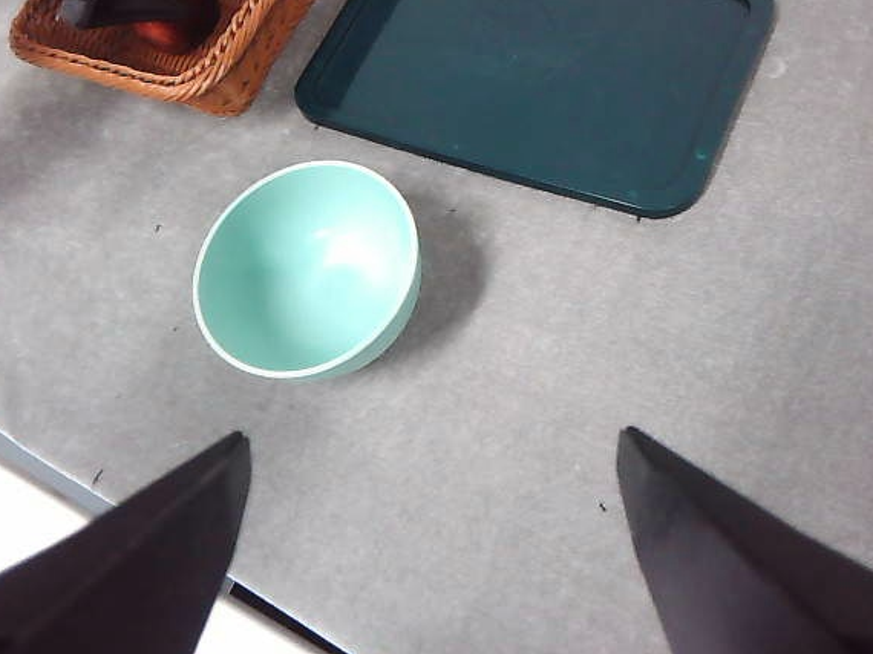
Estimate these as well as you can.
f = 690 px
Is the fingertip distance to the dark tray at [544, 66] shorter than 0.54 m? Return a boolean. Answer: true
